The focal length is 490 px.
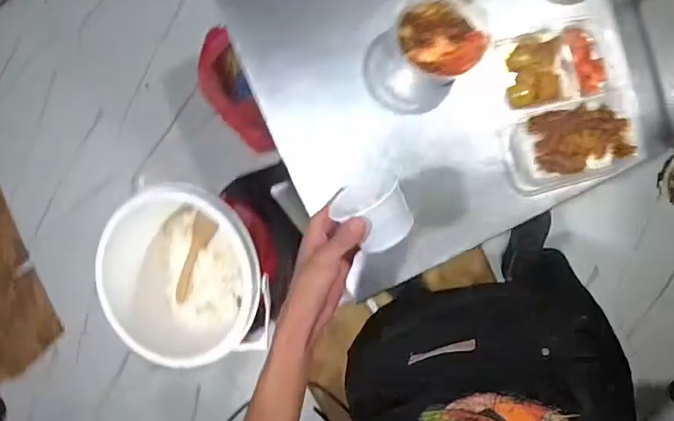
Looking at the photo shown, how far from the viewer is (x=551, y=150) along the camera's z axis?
57.6 cm

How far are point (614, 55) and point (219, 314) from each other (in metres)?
0.77

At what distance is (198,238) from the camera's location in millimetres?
880

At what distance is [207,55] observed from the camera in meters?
1.14

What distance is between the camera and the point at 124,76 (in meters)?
1.38

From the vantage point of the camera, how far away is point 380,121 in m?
0.63

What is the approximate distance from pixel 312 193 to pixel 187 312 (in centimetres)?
36.6

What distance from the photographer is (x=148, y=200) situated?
74.2 cm

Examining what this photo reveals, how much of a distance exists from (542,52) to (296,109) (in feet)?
1.10

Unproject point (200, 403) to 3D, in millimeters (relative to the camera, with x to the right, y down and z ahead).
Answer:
(-450, 589, 1425)

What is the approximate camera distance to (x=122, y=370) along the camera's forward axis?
1451 millimetres

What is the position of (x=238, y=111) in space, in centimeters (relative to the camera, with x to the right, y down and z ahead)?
(-25.3, -24.8, 121.6)

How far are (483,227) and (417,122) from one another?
0.16 meters

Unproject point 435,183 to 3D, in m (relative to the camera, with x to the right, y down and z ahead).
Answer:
(0.127, -0.035, 0.628)

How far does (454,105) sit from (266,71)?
0.25 metres

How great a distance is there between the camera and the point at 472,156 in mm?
621

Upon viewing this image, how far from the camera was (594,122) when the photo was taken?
562 millimetres
